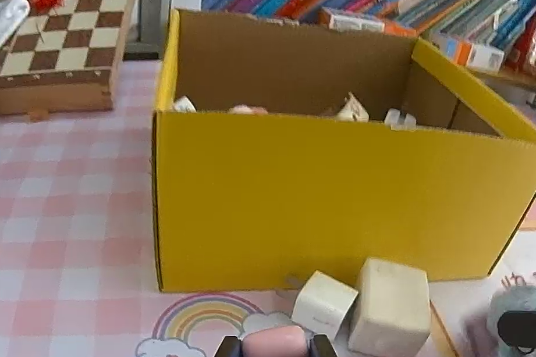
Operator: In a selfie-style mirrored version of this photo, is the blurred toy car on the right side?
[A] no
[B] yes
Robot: [A] no
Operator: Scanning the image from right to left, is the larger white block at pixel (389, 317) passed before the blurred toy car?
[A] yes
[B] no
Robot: [B] no
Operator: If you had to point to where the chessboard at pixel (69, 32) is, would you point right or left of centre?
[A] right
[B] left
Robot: [B] left
